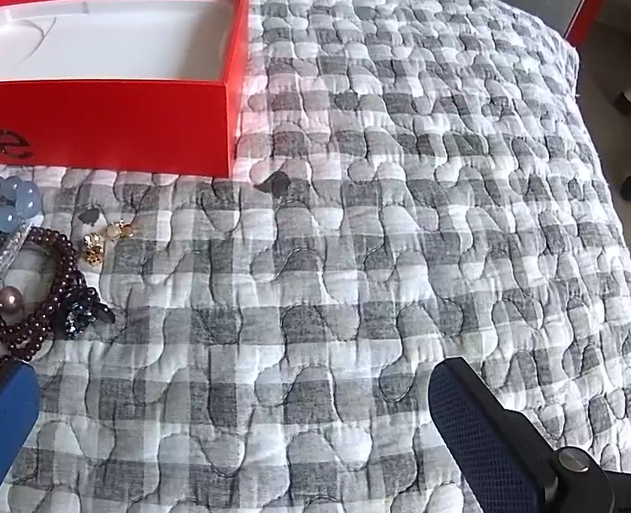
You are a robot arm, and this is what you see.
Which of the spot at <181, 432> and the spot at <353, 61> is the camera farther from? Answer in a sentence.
The spot at <353, 61> lies farther out.
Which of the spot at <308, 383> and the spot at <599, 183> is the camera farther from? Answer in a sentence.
The spot at <599, 183> lies farther out.
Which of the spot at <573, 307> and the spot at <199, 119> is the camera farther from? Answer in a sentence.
The spot at <573, 307> lies farther out.
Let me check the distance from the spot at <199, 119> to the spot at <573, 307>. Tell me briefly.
Just about 196 mm.
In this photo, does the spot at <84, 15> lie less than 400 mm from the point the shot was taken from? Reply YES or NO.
YES
